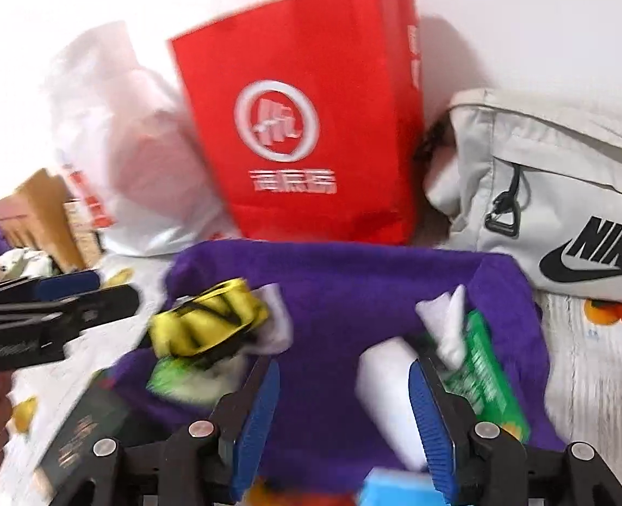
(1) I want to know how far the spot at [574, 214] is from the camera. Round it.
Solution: 21 cm.
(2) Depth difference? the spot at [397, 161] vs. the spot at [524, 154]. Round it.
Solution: 6 cm.
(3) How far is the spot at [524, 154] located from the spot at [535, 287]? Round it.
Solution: 13 cm.
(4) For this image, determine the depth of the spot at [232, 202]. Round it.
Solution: 41 cm.
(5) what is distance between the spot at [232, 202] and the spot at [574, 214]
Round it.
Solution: 37 cm.
